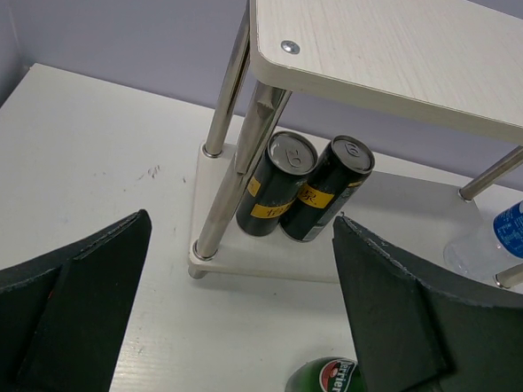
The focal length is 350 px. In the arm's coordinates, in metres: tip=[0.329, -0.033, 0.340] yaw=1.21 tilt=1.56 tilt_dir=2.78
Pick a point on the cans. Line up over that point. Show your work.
Cans: at (300, 189)
Spot straight below the gripper: (164, 368)
Gap right in the picture: about 0.097 m
Gap up in the picture: about 0.145 m
Picture right, in the arm's axes = (cos(yaw), sin(yaw)) = (cos(1.21), sin(1.21)) = (0.353, 0.936)
Picture up, in the arm's axes = (-sin(yaw), cos(yaw)) = (-0.936, 0.353)
Move = gap right * picture right + gap up * picture up = 0.097 * (0.353, 0.936) + 0.145 * (-0.936, 0.353) = (-0.101, 0.142) m
New position = tip + move = (0.329, -0.033) + (-0.101, 0.142) = (0.228, 0.109) m
Length of the move = sqrt((-0.101)^2 + 0.142^2) = 0.174 m
Lined up already (within 0.02 m)? 0.174 >= 0.02, so no
